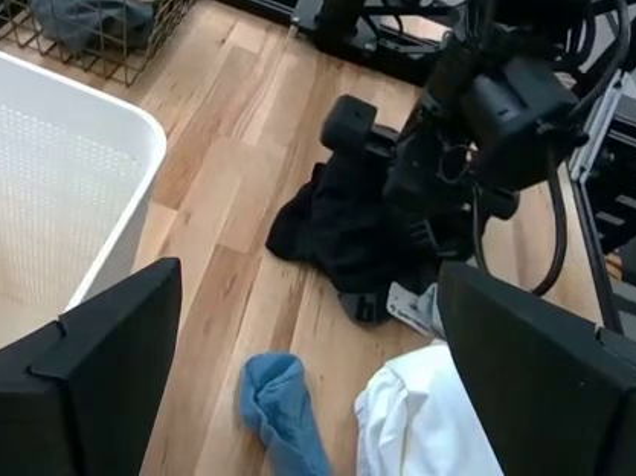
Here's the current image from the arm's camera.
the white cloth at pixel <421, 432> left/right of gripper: right
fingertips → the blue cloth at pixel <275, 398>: 28.2 cm
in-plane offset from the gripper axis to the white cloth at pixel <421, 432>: right 10.0 cm, then down 21.7 cm
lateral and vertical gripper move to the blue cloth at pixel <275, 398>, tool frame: left 0.5 cm, then down 20.2 cm
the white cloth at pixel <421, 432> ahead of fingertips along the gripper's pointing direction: 17.9 cm
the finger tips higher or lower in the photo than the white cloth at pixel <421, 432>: higher
